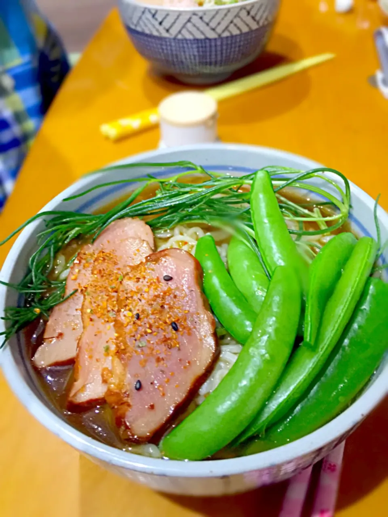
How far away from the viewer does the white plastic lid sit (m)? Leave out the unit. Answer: 0.371
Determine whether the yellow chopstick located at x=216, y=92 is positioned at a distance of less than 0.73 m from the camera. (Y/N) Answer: Y.
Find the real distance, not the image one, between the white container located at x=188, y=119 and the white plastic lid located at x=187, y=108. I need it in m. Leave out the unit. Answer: 0.015
